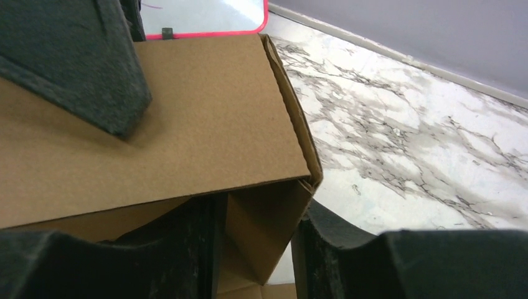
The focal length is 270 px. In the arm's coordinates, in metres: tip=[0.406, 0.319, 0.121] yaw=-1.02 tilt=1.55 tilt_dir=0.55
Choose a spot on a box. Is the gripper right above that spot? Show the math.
Box: at (220, 138)
Spot straight below the gripper: (256, 185)
Offset right in the picture ≈ -0.011 m
Offset up in the picture ≈ -0.033 m, after correcting for the viewing angle (in raw pixels, the point is above the landing spot)
Picture right, in the arm's axes = (cos(yaw), sin(yaw)) = (cos(-1.02), sin(-1.02)) = (0.523, -0.852)
Picture up, in the arm's axes = (-sin(yaw), cos(yaw)) = (0.852, 0.523)
Move = offset right * picture right + offset up * picture up = -0.011 * (0.523, -0.852) + (-0.033) * (0.852, 0.523) = (-0.034, -0.008) m
New position = tip + move = (0.406, 0.319) + (-0.034, -0.008) = (0.372, 0.311) m
Distance to move = sqrt((-0.034)^2 + (-0.008)^2) = 0.035 m
Lined up (within 0.02 m)? 0.035 >= 0.02, so no
